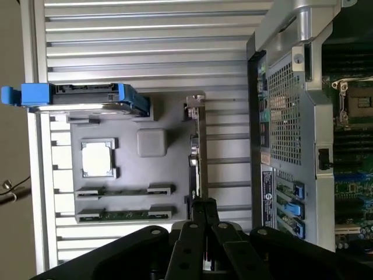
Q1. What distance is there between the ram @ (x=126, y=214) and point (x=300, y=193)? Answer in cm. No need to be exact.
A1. About 25 cm, straight-line.

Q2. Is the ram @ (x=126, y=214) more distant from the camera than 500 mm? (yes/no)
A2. no

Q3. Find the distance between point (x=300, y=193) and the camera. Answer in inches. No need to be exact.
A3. That's 9 in.

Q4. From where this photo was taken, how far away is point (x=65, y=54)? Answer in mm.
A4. 370 mm.

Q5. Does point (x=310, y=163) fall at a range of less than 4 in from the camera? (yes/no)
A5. no

